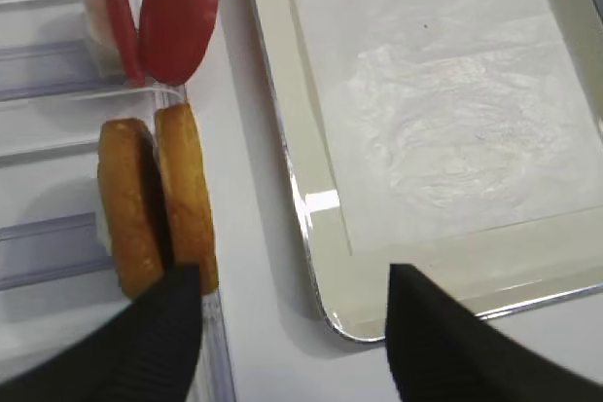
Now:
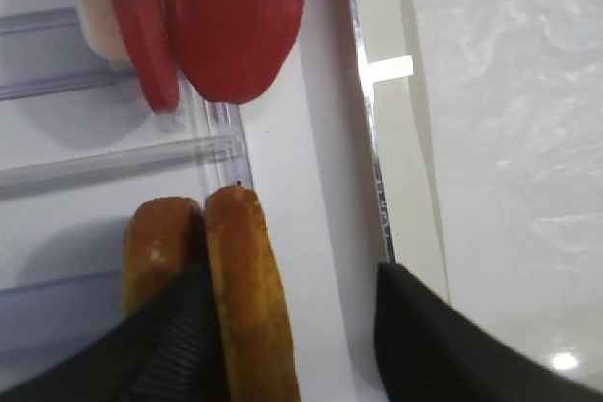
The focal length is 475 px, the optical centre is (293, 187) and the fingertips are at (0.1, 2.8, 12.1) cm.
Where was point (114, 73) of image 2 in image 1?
[101, 80]
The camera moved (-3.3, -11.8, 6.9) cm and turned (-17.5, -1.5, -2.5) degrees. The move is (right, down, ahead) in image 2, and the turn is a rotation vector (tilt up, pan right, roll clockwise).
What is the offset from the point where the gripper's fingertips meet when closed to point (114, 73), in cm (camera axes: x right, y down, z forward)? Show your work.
In image 1: (101, 80)
Lens distortion: small
With the camera's turn undone = (101, 80) rotated by (17.5, 1.5, 2.5) degrees = (100, -97)
Parallax in y = -97 - 73 = -170 px
Pixels from centre = -97 - 187 = -284 px
Depth = (focal length * move down - pixels from centre * move ahead) / parallax = (475 * (-11.8) - (-284) * 6.9) / (-170) = (-5605 - (-1959.6)) / (-170) = -3645.4 / (-170) = 21.4 cm
Right of the camera = (x - centre x) * depth / focal length = (114 - 293) * 21.4 / 475 = -8.1 cm
Down from the camera = (y - centre y) * depth / focal length = (73 - 187) * 21.4 / 475 = -5.1 cm
From the fingertips = (right, down, depth) - fingertips = (-8.1, -5.1, 21.4) - (0.1, 2.8, 12.1) = (-8.2, -7.9, 9.3) cm
Between the fingers? no
